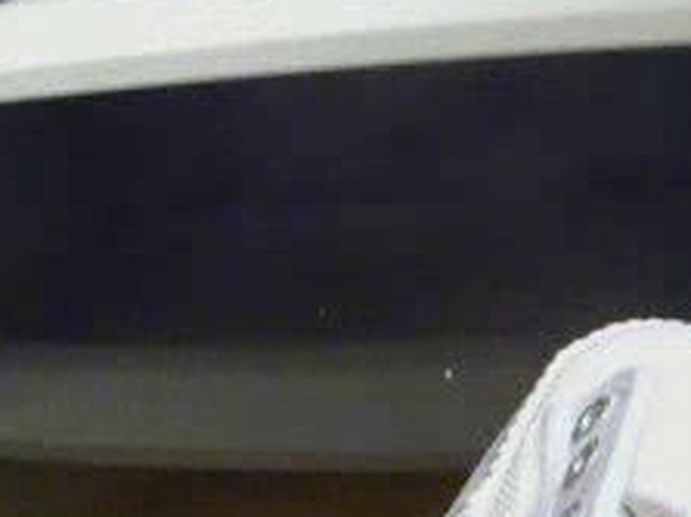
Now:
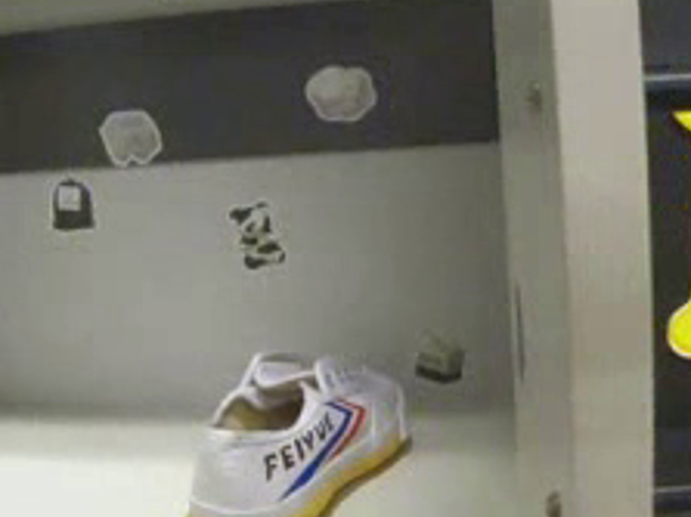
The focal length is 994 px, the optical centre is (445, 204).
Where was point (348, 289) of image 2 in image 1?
out of view
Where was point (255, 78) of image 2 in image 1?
out of view
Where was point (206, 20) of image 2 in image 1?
out of view
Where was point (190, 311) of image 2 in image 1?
out of view
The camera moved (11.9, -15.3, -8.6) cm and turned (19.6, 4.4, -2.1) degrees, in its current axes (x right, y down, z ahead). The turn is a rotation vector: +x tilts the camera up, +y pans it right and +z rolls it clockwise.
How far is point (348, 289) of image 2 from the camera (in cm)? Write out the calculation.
In image 1: out of view, so can't triangulate
Estimated depth ≈ 72.2 cm
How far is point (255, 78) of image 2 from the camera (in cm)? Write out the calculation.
In image 1: out of view, so can't triangulate
Estimated depth ≈ 70.8 cm
